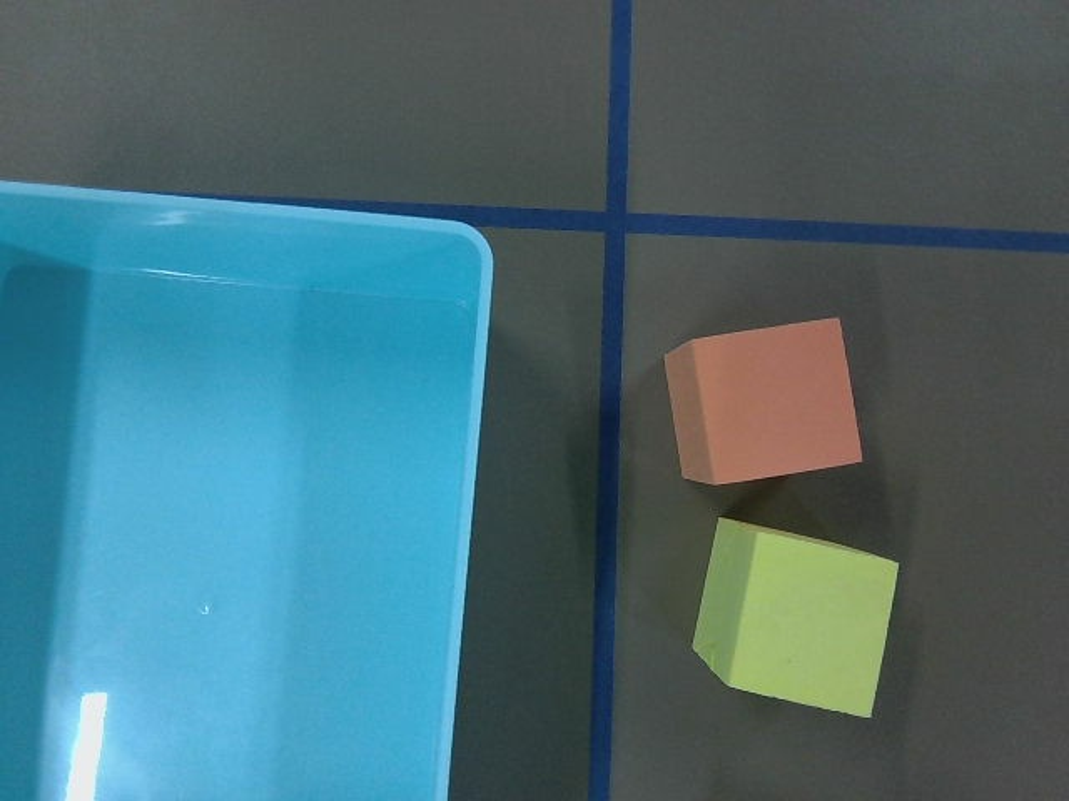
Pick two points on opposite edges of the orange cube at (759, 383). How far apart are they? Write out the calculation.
Actual size ≈ 6.0 cm
Opposite edges: (751, 331), (773, 475)
Size in the image = √((773 − 751)² + (475 − 331)²) = 146 px
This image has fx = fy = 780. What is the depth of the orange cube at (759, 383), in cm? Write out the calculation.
Distance = focal length × actual size / size in the image = 780 × 6.0 / 146 = 32.1 cm
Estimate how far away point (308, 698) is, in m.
0.361
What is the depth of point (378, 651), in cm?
36.4
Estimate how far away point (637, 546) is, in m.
0.372
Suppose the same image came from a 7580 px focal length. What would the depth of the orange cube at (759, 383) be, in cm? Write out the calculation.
Distance = focal length × actual size / size in the image = 7580 × 6.0 / 146 = 311.5 cm
